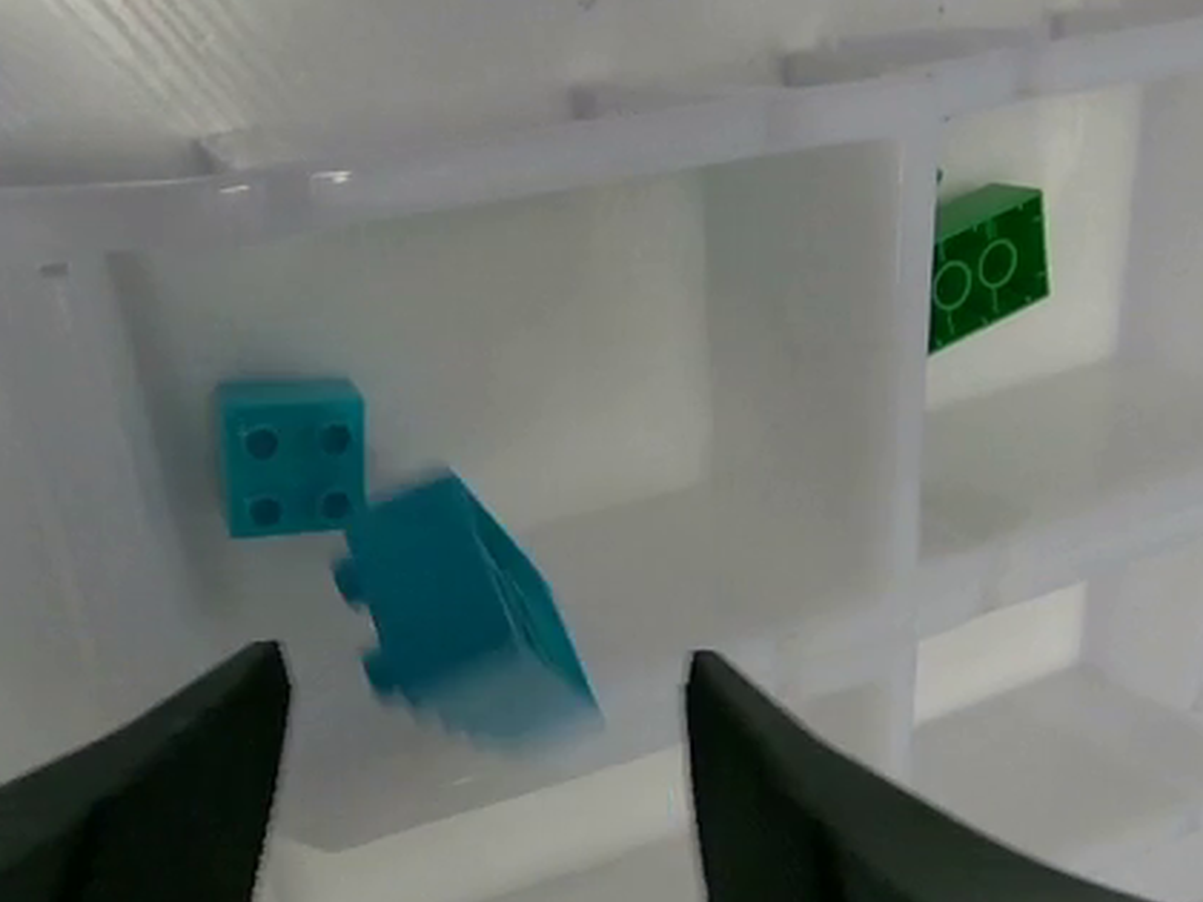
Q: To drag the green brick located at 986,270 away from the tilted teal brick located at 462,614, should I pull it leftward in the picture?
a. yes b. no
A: b. no
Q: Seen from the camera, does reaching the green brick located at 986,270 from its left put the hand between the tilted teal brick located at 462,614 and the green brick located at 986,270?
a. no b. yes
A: b. yes
